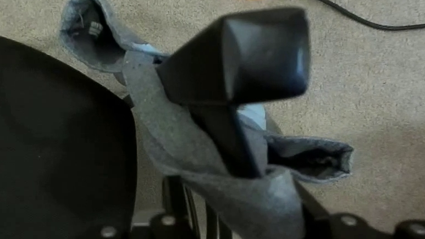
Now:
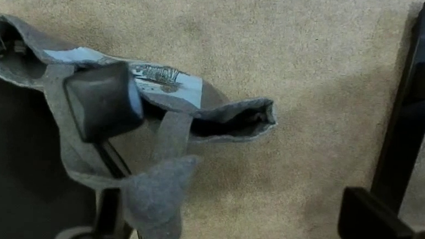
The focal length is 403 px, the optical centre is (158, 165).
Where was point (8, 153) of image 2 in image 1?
[57, 141]
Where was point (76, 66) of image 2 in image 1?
[155, 57]
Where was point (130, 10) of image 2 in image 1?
[196, 23]
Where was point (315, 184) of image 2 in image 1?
hidden
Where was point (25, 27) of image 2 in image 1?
[109, 8]
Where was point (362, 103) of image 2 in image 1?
[422, 157]
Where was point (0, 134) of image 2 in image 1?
[53, 120]
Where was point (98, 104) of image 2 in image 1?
[261, 54]
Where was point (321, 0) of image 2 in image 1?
[396, 44]
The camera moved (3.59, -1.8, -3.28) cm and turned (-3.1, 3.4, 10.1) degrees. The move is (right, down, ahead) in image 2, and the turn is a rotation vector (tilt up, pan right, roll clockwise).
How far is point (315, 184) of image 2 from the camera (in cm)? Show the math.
In image 1: hidden, so can't triangulate
Estimated depth ≈ 108.4 cm
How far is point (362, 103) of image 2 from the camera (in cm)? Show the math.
In image 1: (422, 157)
Lens distortion: small
With the camera's turn undone = (422, 157) rotated by (3.1, -3.4, -10.1) degrees = (383, 93)
Parallax in x = 383 − 362 = 21 px
Pixels from centre = 383 − 158 = 225 px
Depth = (focal length × move right − pixels from centre × move ahead) ÷ parallax = (403 × 3.59 − 225 × (-3.28)) ÷ 21 = (1446.77 − (-738)) ÷ 21 = 2184.77 ÷ 21 = 104.0 cm
